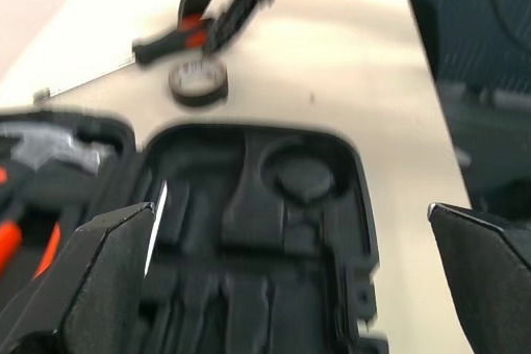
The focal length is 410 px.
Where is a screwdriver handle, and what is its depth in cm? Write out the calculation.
Location: (190, 34)
Opposite edges: (133, 52), (208, 27)
Size in the image = √((208 - 133)² + (52 - 27)²) = 79 px
Actual size ≈ 7.3 cm
Distance = focal length · actual size / size in the image = 410 · 7.3 / 79 = 37.9 cm
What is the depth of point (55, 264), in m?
0.069
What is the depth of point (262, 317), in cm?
19.2
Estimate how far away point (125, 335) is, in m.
0.080
